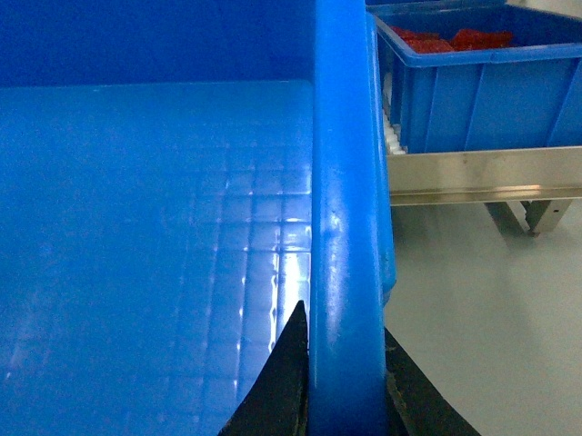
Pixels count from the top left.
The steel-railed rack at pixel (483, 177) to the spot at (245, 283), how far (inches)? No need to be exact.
22 inches.
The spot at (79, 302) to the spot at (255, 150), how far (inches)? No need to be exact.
6 inches.
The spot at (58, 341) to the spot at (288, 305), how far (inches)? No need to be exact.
6 inches.
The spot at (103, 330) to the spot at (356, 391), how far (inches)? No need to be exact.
9 inches.
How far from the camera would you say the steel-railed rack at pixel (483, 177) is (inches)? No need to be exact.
25 inches.
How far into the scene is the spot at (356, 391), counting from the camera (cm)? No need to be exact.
7 centimetres.
